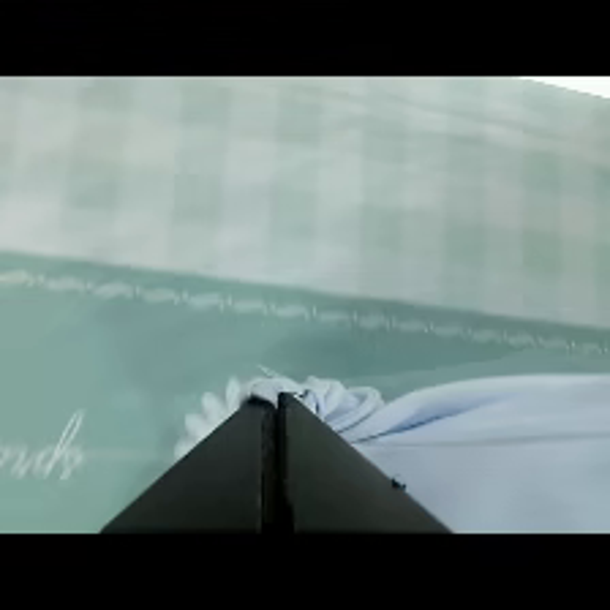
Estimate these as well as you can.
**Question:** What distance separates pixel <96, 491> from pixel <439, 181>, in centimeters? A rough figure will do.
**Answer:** 38 cm.

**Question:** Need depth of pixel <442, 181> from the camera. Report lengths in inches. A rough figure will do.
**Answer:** 23 in.

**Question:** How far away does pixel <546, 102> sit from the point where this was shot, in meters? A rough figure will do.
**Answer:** 0.62 m.

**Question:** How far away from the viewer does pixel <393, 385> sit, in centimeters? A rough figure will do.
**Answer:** 53 cm.

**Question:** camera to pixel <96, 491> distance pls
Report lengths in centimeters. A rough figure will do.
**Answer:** 46 cm.

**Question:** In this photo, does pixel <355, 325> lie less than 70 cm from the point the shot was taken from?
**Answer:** Yes.

